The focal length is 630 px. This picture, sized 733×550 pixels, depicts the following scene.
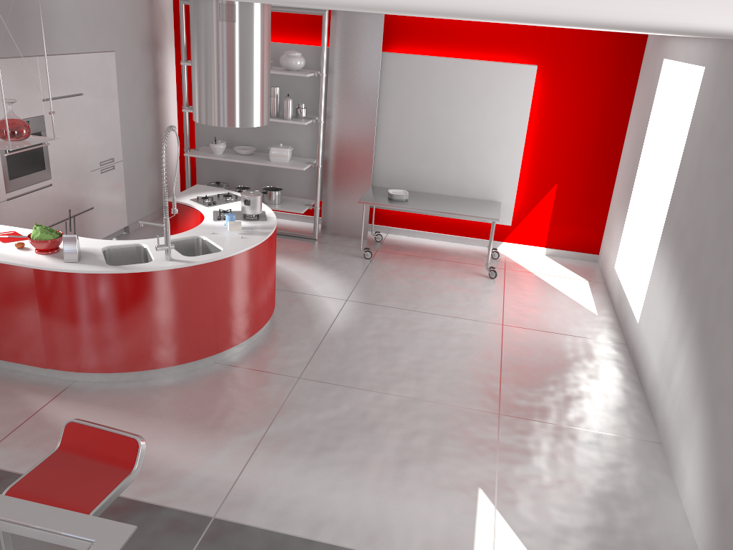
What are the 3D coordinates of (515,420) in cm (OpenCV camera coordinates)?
(105, 103, 450)

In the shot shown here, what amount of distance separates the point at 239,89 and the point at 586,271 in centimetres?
450

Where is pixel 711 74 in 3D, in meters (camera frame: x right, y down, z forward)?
(2.43, -1.41, 4.48)

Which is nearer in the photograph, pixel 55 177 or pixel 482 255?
pixel 55 177

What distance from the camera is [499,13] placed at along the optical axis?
1.51 metres

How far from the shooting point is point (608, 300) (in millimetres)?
6648

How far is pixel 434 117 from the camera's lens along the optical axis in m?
7.24

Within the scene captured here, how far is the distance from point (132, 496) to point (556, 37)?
6150 millimetres

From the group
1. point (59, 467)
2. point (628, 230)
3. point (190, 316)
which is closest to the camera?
point (59, 467)

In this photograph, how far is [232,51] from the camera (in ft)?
16.2

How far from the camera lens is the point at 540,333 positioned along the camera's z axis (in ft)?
19.1

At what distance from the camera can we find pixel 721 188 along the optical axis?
394 cm

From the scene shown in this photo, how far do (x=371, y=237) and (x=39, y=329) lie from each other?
436 centimetres

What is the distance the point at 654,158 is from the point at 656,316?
206 centimetres

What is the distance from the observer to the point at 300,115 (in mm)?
7226

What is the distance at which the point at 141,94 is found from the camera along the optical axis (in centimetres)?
733

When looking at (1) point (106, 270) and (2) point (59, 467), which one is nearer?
(2) point (59, 467)

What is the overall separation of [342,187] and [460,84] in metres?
1.83

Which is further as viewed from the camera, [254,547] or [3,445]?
[3,445]

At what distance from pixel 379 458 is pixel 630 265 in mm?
3999

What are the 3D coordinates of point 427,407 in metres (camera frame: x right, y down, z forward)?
(0.44, 0.95, 4.56)

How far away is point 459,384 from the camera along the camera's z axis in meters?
4.89

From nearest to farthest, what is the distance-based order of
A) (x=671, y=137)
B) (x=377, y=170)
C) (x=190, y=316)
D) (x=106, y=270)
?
(x=106, y=270), (x=190, y=316), (x=671, y=137), (x=377, y=170)
